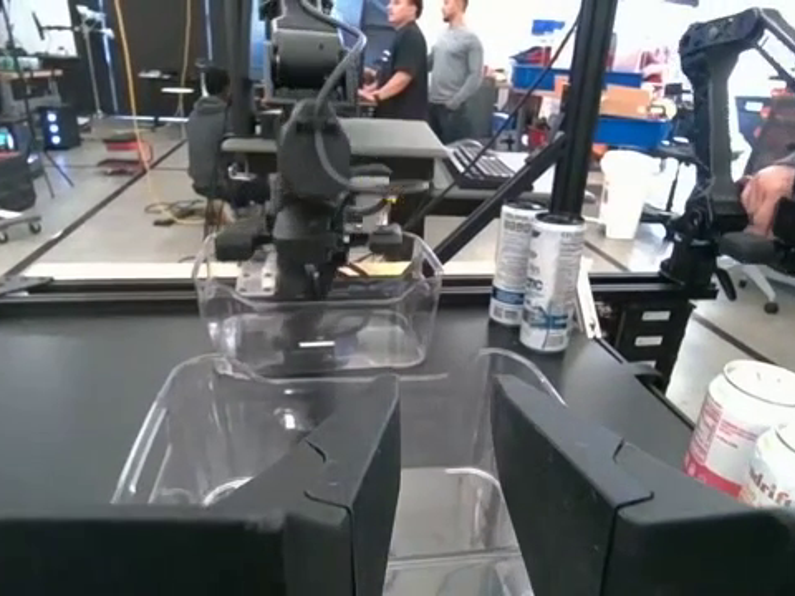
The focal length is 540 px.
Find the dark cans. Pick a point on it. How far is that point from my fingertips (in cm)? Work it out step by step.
Where the fingertips would meet: at (456, 397), depth ≈ 11.0 cm
Dark cans: at (535, 273), depth ≈ 59.9 cm
Ahead = object depth - fingertip depth = 59.9 - 11.0 = 48.9 cm
Right of the fingertips ≈ 13.4 cm
Down from the fingertips ≈ -5.2 cm
Distance = sqrt(ahead^2 + right^2 + down^2) = sqrt(48.9^2 + 13.4^2 + (-5.2)^2) = 51.0 cm
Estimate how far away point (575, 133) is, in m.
0.684
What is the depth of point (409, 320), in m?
0.561
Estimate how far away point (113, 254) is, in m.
3.191
